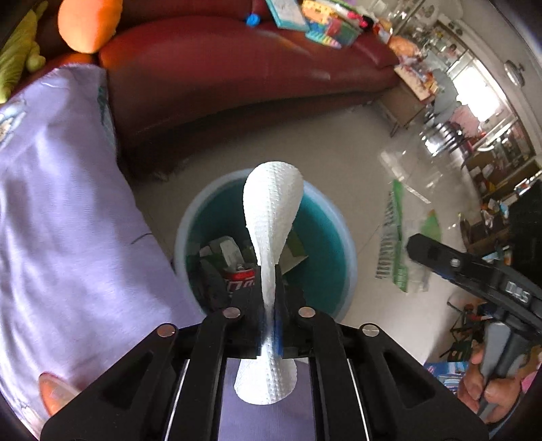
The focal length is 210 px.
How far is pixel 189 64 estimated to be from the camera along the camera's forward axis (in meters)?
0.346

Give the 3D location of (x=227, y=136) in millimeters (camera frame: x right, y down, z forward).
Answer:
(-119, -270, 626)

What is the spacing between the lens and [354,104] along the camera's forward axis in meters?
1.050

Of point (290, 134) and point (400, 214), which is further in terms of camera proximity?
point (290, 134)

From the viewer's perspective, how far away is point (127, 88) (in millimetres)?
283

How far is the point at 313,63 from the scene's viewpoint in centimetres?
56.2

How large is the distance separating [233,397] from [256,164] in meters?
0.788

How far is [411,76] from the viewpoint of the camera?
3.013ft

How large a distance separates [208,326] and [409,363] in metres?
0.075

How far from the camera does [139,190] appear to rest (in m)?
0.619

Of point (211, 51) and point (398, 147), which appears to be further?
point (398, 147)

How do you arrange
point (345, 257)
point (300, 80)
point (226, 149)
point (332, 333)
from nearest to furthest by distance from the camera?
point (332, 333)
point (345, 257)
point (300, 80)
point (226, 149)

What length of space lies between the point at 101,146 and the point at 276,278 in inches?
9.59

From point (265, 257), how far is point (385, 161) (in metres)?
1.432

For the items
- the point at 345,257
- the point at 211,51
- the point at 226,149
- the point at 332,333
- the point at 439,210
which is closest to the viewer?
the point at 332,333

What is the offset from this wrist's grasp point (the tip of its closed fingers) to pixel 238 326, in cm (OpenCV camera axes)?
(-1.0, 0.7, -5.6)

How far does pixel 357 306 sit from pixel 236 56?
3.077ft

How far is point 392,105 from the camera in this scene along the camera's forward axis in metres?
1.225

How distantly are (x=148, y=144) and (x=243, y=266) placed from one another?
1.188 ft

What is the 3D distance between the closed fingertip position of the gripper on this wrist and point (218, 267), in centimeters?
21.1

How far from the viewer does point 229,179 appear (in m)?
0.251

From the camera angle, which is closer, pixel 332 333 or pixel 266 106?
pixel 332 333

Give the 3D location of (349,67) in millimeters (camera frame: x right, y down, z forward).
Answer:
(397, -712, 716)

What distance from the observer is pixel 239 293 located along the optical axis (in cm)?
9.6

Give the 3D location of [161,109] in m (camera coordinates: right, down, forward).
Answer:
(-0.207, -0.222, 0.337)

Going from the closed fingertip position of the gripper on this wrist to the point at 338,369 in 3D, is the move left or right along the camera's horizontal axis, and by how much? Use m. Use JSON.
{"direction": "right", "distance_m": 0.022}

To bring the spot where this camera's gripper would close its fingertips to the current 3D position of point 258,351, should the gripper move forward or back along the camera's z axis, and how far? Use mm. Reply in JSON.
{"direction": "back", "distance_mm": 63}
